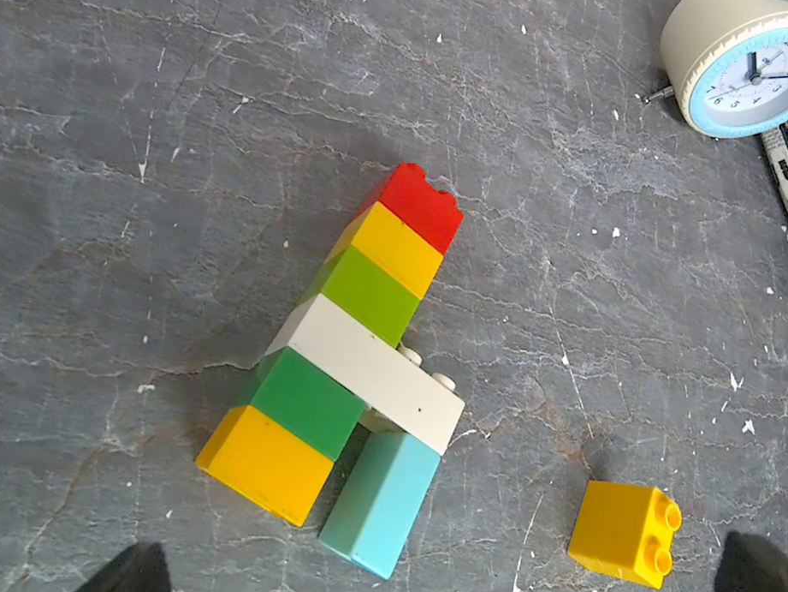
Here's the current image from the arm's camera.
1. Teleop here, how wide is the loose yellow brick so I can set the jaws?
Maybe 39 mm.
